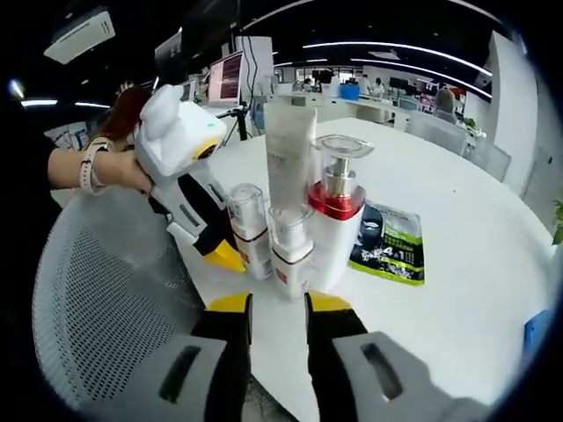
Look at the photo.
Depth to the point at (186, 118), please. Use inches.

Maybe 4.9 inches.

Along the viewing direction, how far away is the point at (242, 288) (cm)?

20.9 centimetres.

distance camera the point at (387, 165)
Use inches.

Roughly 17.9 inches from the viewpoint.

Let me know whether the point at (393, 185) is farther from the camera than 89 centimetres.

No

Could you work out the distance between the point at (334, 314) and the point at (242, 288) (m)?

About 0.156 metres.

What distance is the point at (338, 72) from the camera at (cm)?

I'd estimate 430.3 centimetres.

